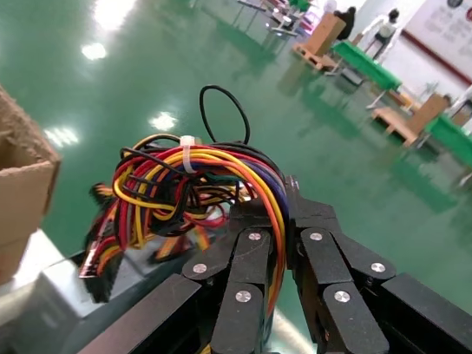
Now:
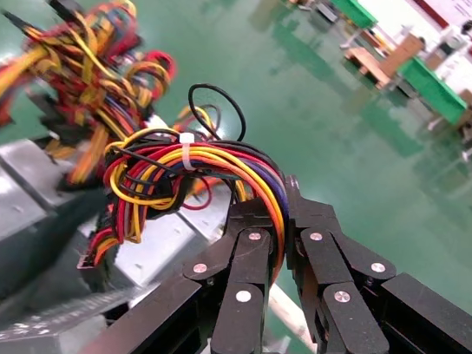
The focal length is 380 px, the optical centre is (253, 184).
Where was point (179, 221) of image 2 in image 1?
hidden
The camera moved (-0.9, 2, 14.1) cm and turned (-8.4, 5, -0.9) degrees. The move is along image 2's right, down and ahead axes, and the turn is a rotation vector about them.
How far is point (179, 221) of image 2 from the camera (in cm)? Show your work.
In image 1: hidden, so can't triangulate
Depth ≈ 34.6 cm
